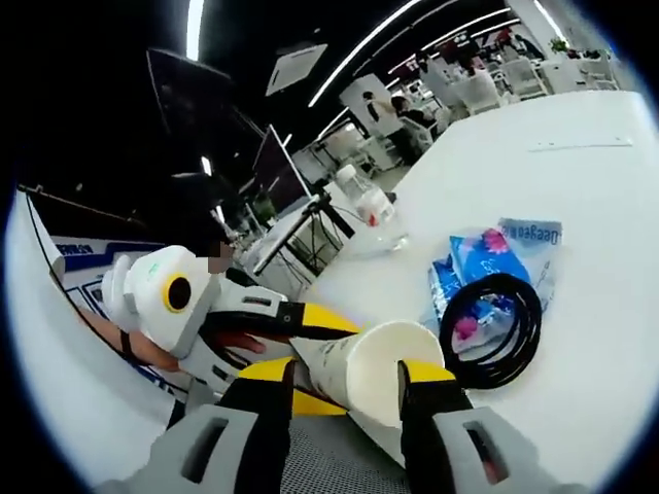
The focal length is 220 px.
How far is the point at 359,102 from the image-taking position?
3.864 metres

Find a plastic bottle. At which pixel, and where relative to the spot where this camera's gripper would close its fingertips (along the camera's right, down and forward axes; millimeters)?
[365,204], offset (30, -146, 228)

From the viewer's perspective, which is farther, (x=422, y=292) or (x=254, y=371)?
(x=422, y=292)

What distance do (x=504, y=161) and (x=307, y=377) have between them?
58.3cm

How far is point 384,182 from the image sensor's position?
3547 millimetres

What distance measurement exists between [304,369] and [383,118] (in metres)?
3.362

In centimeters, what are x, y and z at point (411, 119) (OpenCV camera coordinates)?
(87.3, -171.0, 218.3)

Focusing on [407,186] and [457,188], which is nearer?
[457,188]

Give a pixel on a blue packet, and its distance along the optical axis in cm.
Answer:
[494, 257], 20.7 cm

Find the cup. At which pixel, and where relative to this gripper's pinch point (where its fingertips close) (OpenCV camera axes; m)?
(371,371), offset (0.004, 0.002, -0.028)

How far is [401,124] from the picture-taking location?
104.96 inches

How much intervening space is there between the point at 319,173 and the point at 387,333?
492.0 cm

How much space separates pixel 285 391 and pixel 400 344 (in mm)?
65

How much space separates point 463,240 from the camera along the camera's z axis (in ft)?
0.765

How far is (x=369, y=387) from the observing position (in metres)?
0.096

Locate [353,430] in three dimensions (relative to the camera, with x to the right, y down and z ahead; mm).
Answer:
(15, 190, 184)

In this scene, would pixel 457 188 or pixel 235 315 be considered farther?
pixel 457 188

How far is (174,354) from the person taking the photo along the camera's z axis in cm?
11.5

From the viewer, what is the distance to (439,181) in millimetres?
493

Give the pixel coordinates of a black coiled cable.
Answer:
[494, 329]

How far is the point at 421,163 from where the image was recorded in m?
0.690
